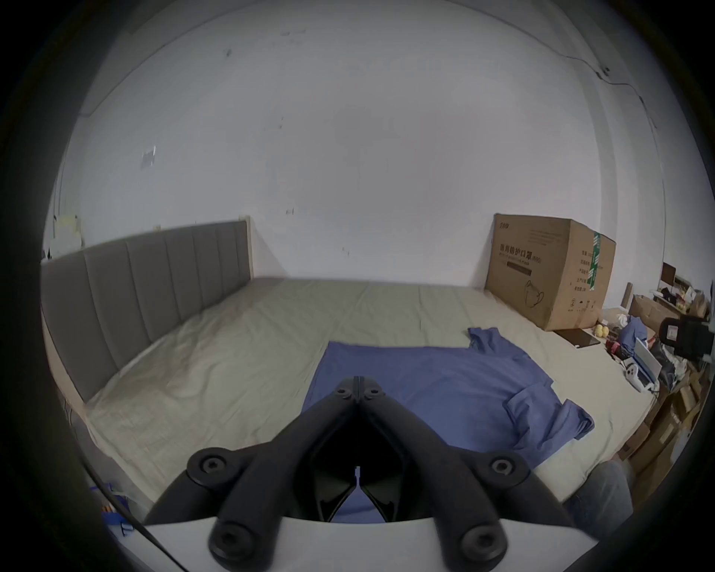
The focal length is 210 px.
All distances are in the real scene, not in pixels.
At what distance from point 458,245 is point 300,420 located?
4.304ft

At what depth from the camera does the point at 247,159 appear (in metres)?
1.029

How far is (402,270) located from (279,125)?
1165 millimetres

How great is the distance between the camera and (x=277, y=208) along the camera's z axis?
44.49 inches

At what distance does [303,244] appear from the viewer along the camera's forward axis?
1196 mm

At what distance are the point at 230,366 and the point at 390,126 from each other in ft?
4.355

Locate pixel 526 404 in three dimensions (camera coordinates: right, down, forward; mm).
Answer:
(378, 265, 324)

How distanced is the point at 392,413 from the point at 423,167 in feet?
4.137

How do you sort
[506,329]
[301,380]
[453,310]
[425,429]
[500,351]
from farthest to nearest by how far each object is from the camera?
[453,310]
[506,329]
[500,351]
[301,380]
[425,429]

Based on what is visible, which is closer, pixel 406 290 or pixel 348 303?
pixel 348 303

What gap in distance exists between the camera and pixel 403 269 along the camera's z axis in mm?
1232

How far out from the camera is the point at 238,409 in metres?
0.331

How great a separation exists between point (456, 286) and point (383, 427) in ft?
4.336

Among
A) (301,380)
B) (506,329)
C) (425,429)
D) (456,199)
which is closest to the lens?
(425,429)

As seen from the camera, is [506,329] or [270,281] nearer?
[506,329]

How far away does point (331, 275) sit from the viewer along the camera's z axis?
125.0 cm

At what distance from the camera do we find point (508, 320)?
78.0 cm

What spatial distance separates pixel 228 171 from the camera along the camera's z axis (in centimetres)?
104.5

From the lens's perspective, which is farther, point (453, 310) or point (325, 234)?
point (325, 234)

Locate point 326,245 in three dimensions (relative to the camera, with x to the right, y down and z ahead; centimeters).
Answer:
(-18.3, -23.9, 119.6)

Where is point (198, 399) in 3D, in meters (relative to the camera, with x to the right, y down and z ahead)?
(-0.343, 0.242, 0.325)

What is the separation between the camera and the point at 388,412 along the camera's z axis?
0.246 ft

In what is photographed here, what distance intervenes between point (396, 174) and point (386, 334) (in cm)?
88.1
